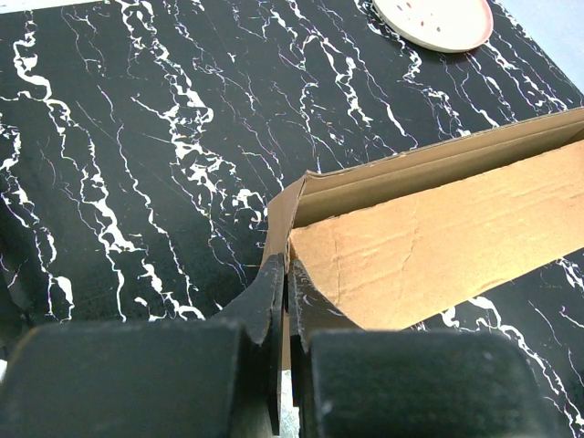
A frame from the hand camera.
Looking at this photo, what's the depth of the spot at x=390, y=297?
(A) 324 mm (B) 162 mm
B
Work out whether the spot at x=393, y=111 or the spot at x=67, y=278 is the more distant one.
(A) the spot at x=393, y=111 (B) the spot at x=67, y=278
A
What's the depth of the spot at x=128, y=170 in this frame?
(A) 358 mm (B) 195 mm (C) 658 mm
A
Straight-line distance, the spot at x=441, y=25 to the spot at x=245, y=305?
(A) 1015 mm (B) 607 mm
B
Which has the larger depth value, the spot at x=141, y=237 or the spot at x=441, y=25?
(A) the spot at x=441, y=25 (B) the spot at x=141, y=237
A
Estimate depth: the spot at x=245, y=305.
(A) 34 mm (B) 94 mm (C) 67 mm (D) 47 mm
B
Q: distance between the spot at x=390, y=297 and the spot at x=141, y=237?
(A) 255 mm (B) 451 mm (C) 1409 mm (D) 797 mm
A
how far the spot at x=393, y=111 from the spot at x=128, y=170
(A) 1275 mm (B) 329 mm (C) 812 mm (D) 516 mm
B
